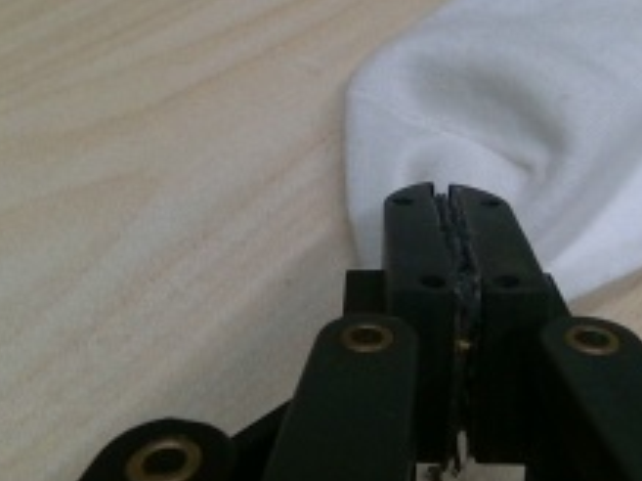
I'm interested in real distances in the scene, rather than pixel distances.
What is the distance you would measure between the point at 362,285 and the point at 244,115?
5.8cm

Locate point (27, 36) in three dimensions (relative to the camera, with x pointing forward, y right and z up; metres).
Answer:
(0.137, -0.060, 0.042)

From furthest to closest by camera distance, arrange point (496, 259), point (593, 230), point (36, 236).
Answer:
point (36, 236) > point (593, 230) > point (496, 259)

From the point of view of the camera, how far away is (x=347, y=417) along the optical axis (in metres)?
0.058

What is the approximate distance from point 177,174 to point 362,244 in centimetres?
3.8

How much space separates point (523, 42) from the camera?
12.0 centimetres

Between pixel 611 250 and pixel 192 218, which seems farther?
pixel 192 218

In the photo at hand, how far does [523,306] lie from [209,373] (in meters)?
0.058

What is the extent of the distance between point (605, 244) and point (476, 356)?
0.038 meters

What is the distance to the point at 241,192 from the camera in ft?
0.402

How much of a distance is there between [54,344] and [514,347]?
0.077 m

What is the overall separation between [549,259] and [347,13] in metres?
0.074

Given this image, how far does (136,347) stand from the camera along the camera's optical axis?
0.112 meters

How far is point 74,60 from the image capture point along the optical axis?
0.440 feet

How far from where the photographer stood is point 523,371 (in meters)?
0.073

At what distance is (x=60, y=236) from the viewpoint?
0.119 m

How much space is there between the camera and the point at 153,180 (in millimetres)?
124

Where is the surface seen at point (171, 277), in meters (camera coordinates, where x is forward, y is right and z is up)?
(0.116, -0.026, -0.006)

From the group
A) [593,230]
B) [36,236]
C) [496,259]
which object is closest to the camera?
[496,259]

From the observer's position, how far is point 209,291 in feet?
0.378

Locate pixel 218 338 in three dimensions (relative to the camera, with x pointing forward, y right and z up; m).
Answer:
(0.112, -0.017, -0.017)
